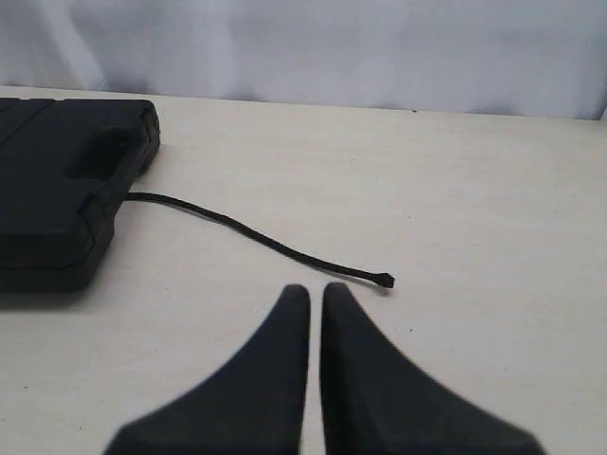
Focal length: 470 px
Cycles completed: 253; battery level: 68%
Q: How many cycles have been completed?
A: 253 cycles have been completed.
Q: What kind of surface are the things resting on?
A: A pale, flat tabletop
Q: what's the gap in depth from the point at (561, 442) to the point at (227, 312)
In m, please.
A: Approx. 0.073 m
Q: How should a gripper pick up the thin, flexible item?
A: Pinch it gently near its free end
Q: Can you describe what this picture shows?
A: A black case sits at the left of a pale tabletop with a thin black cord stretching out beside it, and dark gripper fingers reach in from the bottom.
